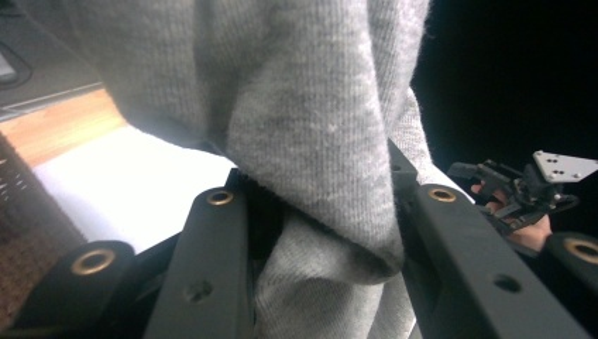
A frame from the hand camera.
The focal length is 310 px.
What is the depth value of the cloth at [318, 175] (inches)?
Roughly 2.7 inches
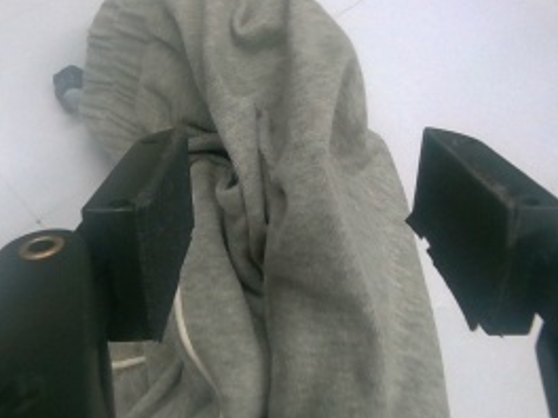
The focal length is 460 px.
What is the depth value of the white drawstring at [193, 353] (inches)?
Roughly 6.0 inches
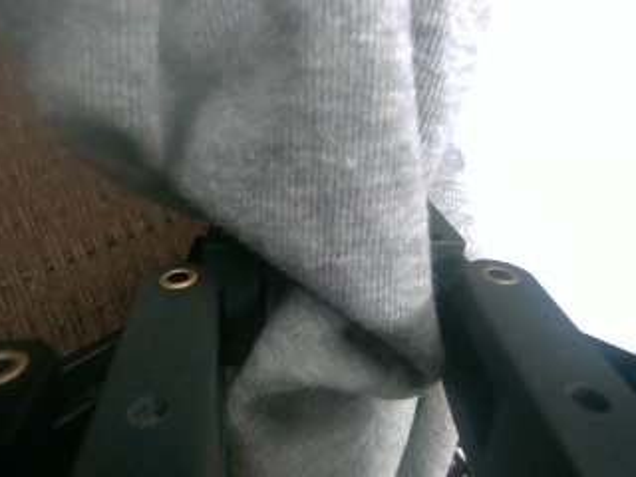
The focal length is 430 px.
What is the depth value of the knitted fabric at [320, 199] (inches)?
Roughly 2.8 inches
